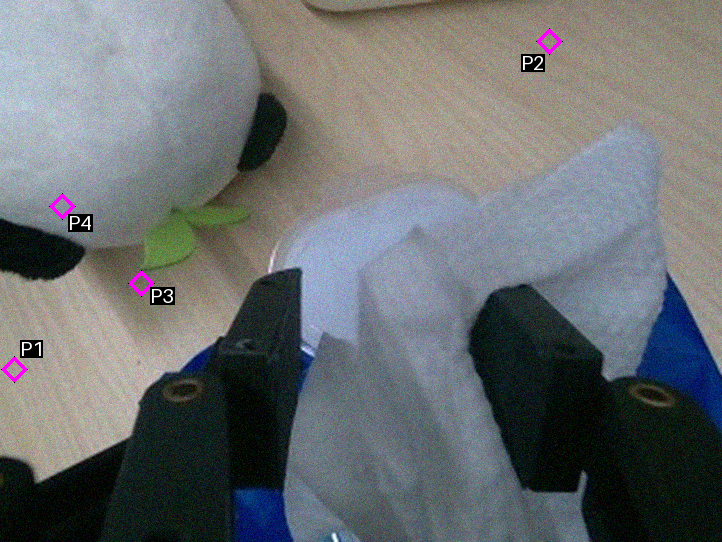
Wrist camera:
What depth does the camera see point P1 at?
217 millimeters
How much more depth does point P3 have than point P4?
67 millimeters
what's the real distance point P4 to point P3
73 millimeters
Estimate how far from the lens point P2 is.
271 millimeters
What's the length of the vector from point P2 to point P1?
317 millimeters
